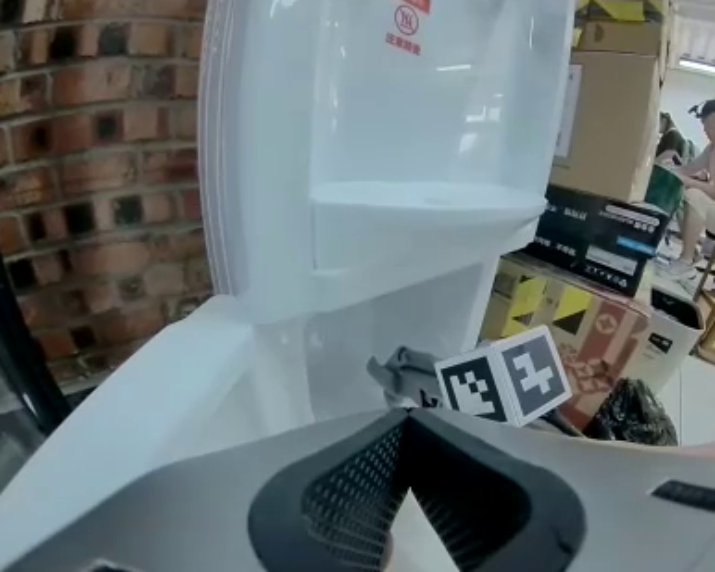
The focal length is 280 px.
Prompt: Give me the depth of the point at [638, 411]. I need it in mm. Format: JSON
Response: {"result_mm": 384}

Prompt: What is the distance between the camera and the point at [384, 323]? I need it in mm. Format: JSON
Response: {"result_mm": 465}

Prompt: Between the point at [386, 39] and the point at [541, 130], which is nearer the lens? Format: JSON
Response: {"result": "point at [386, 39]"}

Prompt: Work out how far the point at [432, 71] is from the camera's viewpoint. I need it in mm. Format: JSON
Response: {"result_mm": 147}

Prompt: Give me the depth of the point at [471, 89]. I need it in mm. Format: JSON
Response: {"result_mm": 172}

Prompt: Tell me how far into the scene the point at [278, 293] sits, measured from the camera. I need it in mm. Format: JSON
Response: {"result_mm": 128}

Prompt: Please give distance of the point at [384, 323] from the point at [638, 411]. I need it in mm. Format: JSON
Response: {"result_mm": 575}

